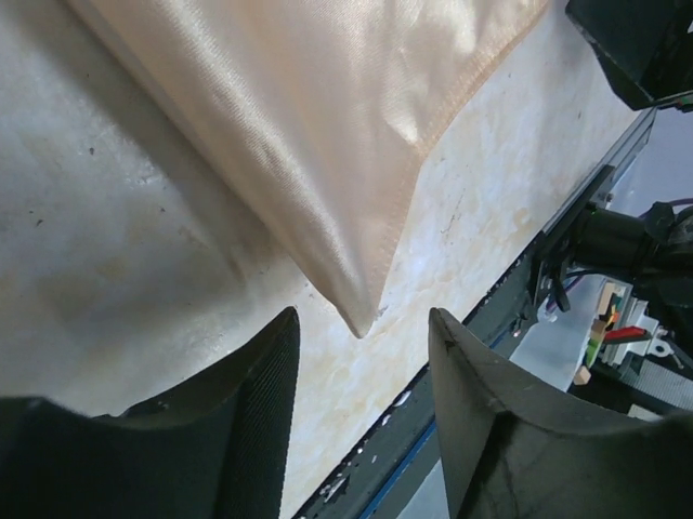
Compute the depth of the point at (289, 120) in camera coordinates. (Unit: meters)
0.124 m
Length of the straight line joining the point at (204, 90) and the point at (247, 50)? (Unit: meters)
0.017 m
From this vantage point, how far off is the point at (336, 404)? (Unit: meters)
0.224 m
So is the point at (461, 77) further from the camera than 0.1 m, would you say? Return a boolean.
true
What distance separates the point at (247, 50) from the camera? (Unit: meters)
0.110 m
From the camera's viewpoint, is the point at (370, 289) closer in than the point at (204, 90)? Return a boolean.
false
